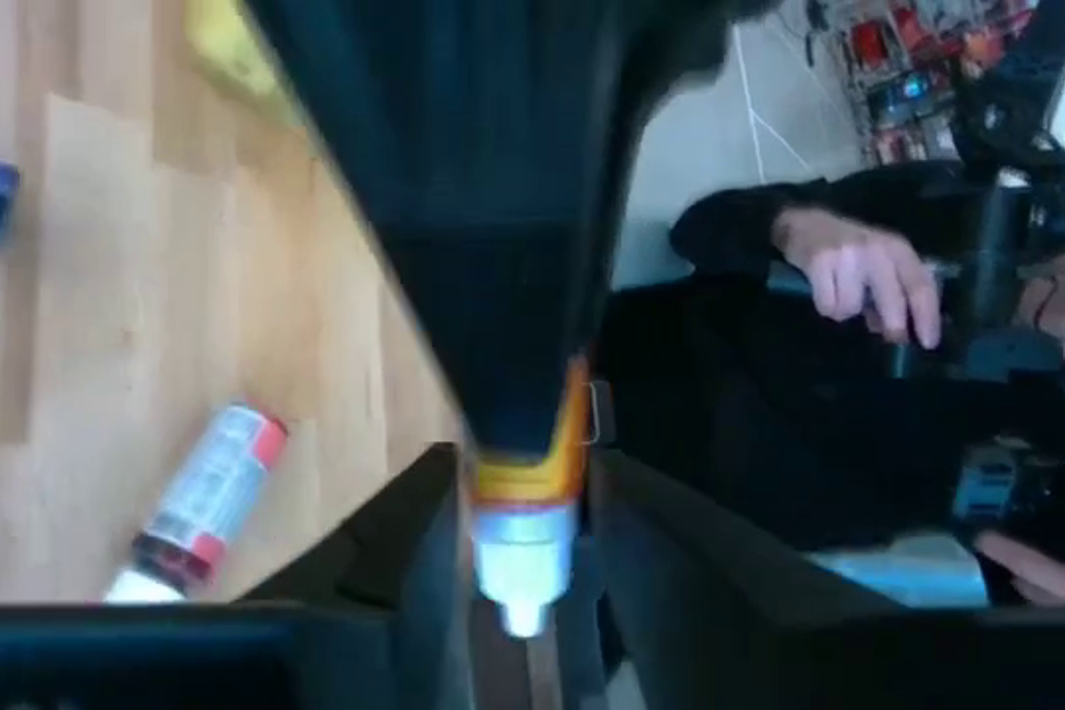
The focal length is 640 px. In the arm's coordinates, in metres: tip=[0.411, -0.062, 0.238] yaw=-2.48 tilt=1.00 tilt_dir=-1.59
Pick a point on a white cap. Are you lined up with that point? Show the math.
White cap: pixel (519, 563)
Going straight down, the gripper lands at: (128, 546)
Offset right in the image ≈ -0.004 m
Offset up in the image ≈ -0.015 m
Image right, in the arm's axes = (cos(yaw), sin(yaw)) = (cos(-2.48), sin(-2.48)) = (-0.789, -0.614)
Image up, in the arm's axes = (-sin(yaw), cos(yaw)) = (0.614, -0.789)
Move = offset right · image right + offset up · image up = -0.004 · (-0.789, -0.614) + (-0.015) · (0.614, -0.789) = (-0.006, 0.014) m
Goal = tip + move = (0.411, -0.062) + (-0.006, 0.014) = (0.405, -0.048) m
Length of the move = √((-0.006)² + 0.014²) = 0.015 m
Lined up (within 0.02 m)? 0.015 < 0.02, so yes
